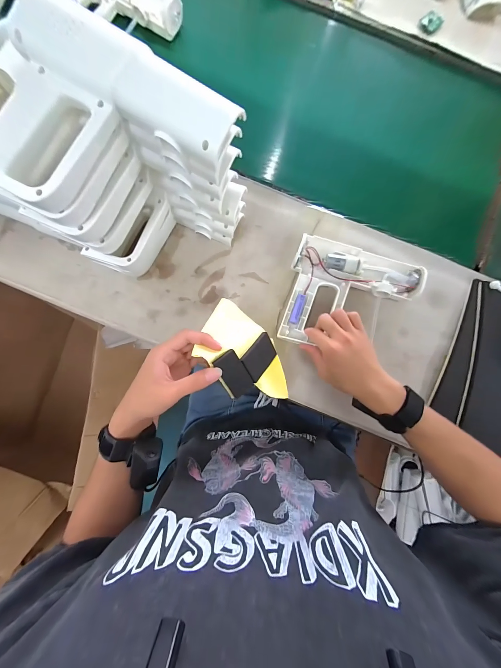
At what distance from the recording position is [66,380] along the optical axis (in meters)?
1.205

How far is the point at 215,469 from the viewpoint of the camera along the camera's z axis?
367 millimetres

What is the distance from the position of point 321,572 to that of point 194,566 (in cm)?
10.7

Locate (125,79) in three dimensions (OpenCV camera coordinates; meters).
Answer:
(-0.110, -0.223, 0.220)

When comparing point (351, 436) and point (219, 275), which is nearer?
point (219, 275)

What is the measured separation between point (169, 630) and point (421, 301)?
52.8cm

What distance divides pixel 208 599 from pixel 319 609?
8.2 centimetres

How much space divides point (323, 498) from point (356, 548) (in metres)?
0.091

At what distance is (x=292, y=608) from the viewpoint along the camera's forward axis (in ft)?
0.604

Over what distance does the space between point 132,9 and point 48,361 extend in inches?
47.76

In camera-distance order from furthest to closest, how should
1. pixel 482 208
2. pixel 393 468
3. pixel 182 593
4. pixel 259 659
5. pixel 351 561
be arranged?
pixel 393 468 → pixel 482 208 → pixel 351 561 → pixel 182 593 → pixel 259 659

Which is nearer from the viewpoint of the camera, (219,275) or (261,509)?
(261,509)

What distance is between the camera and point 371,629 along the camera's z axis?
0.175 meters

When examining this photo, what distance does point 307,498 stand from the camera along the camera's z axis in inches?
12.71

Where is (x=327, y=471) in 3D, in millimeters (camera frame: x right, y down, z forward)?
(116, 206, 374)

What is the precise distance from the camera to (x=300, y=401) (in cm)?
43.3

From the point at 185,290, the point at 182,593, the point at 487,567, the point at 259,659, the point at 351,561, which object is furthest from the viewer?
the point at 185,290

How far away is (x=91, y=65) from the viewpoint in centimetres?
22.1

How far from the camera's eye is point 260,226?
45.7 cm

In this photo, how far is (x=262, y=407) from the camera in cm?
56.1

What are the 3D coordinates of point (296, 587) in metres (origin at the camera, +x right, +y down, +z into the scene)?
(0.037, 0.201, 0.198)

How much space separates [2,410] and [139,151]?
4.134 ft

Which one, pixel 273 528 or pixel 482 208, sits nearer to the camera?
pixel 273 528
